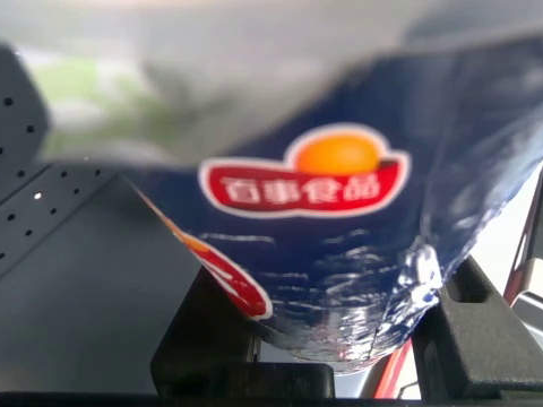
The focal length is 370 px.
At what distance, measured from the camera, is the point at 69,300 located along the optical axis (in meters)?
0.29

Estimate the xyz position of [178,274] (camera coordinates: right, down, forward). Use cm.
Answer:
(-7.7, 5.9, 31.3)

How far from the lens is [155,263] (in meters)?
0.32

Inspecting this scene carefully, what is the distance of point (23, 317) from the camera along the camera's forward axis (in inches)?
11.11

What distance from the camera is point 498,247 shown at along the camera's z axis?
1.424 ft

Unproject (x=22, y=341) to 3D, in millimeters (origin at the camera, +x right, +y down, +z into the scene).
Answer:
(-176, 98, 273)

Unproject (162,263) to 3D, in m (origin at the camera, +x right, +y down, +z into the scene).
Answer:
(-0.090, 0.051, 0.316)

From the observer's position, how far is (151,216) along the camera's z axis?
34.0 cm

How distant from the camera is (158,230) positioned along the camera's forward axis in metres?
0.33

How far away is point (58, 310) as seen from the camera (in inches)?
11.29

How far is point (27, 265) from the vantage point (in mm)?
303

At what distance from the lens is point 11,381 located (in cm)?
25.9
